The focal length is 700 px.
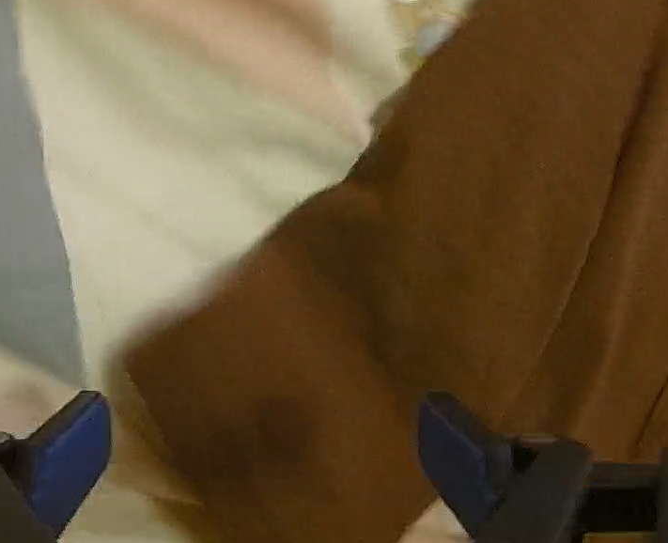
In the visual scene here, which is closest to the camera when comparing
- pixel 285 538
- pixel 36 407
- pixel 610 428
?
pixel 36 407

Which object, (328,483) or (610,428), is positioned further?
(610,428)

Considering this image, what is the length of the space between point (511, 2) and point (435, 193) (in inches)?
4.25

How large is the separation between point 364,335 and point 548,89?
14.7 cm

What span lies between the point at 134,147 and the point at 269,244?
5.6 centimetres

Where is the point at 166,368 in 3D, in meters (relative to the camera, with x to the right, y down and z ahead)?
(-0.052, 0.031, 0.216)

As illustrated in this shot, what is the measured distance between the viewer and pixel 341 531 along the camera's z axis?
0.796ft

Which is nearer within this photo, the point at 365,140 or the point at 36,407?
the point at 36,407

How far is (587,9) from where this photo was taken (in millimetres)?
330

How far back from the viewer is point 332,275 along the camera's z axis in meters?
0.249

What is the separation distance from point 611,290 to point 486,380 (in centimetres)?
8.8

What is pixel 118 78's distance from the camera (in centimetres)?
20.6

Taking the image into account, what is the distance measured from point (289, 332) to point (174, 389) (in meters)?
0.044

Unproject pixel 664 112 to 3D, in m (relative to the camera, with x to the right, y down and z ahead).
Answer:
(0.185, -0.086, 0.357)

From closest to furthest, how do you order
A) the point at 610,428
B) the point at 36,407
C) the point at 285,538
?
the point at 36,407 < the point at 285,538 < the point at 610,428

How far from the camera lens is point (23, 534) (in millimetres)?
73

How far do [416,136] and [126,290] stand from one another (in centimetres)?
12.7

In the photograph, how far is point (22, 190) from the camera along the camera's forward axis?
0.609 ft

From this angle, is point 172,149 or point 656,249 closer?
point 172,149

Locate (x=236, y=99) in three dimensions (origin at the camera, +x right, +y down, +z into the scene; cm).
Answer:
(-3.3, -5.8, 23.3)

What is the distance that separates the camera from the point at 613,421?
1.071 feet

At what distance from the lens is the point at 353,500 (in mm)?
245

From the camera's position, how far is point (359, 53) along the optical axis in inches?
10.33
